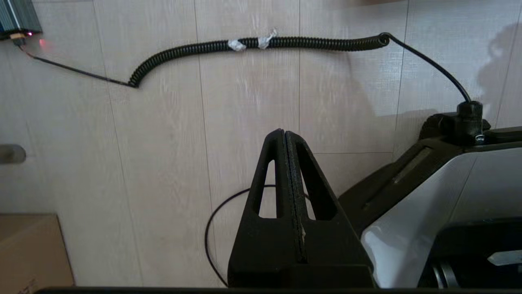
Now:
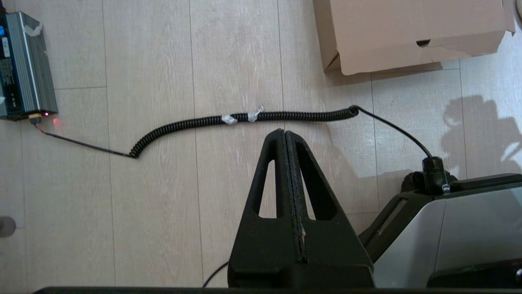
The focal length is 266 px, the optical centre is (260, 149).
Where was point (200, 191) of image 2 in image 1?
[207, 124]
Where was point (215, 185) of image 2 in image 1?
[221, 118]
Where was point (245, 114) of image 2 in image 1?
[255, 39]
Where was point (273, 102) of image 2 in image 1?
[288, 24]
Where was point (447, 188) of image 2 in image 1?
[482, 138]
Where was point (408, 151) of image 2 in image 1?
[438, 88]
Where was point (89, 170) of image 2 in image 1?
[88, 100]
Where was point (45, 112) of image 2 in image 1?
[28, 32]
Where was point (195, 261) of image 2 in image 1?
[203, 192]
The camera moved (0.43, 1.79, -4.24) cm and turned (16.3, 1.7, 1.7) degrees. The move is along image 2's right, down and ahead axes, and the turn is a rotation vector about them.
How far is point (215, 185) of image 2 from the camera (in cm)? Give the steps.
In image 1: (221, 118)
Lens distortion: small
Without the rotation = (221, 118) rotated by (-16.3, -1.7, -1.7) degrees = (213, 196)
Disparity in y = 196 - 185 = 11 px
Pixels from centre = 196 - 149 = 47 px
Depth = (focal length · move down - pixels from centre · move ahead) / disparity = (266 · 1.79 - 47 · (-4.24)) / 11 = (476.14 - (-199.28)) / 11 = 675.42 / 11 = 61.4 cm
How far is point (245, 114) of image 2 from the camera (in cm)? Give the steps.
In image 1: (255, 39)
Lens distortion: small
Without the rotation = (255, 39) rotated by (-16.3, -1.7, -1.7) degrees = (246, 120)
Disparity in y = 120 - 114 = 6 px, too small to triangulate
Depth by eye ≈ 59.3 cm
